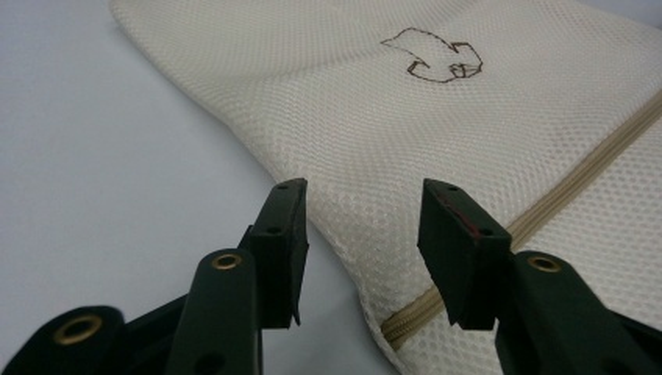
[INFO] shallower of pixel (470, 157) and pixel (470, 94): pixel (470, 157)
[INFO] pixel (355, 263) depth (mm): 128
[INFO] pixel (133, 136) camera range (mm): 184
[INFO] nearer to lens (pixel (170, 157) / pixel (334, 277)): pixel (334, 277)
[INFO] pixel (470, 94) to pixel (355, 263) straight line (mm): 143
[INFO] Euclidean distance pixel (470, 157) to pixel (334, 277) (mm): 101
